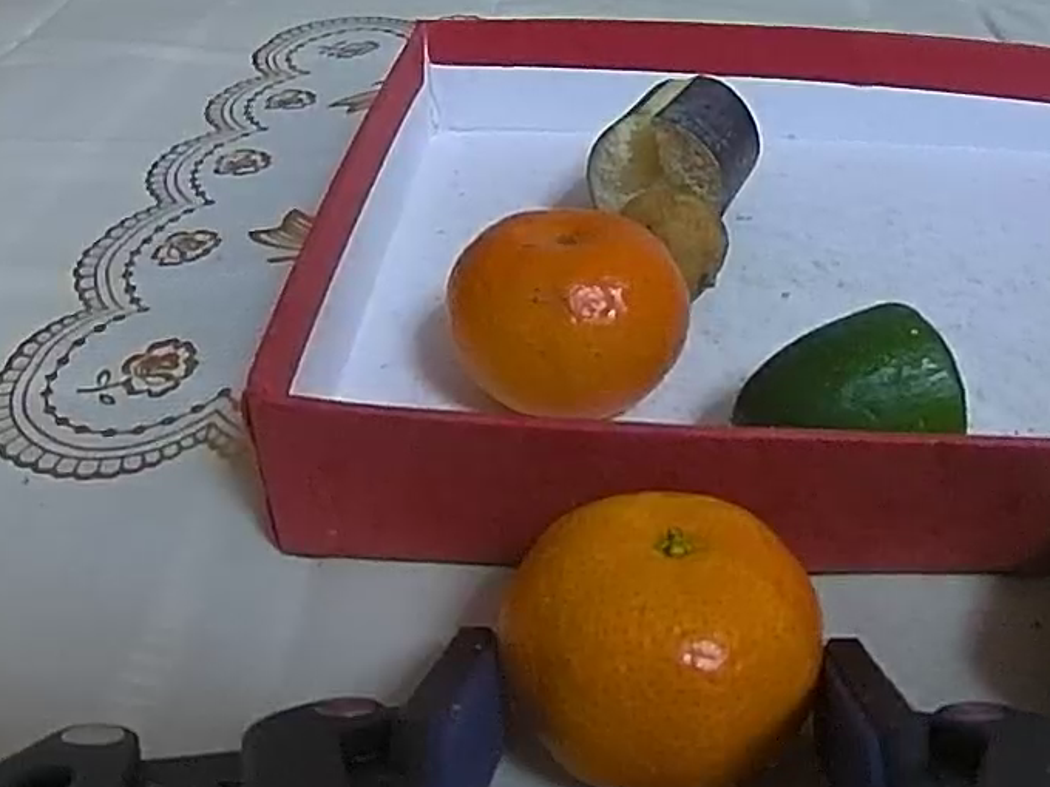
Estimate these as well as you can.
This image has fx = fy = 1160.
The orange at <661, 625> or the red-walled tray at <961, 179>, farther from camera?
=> The red-walled tray is the farther one.
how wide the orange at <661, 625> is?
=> About 3.7 centimetres across.
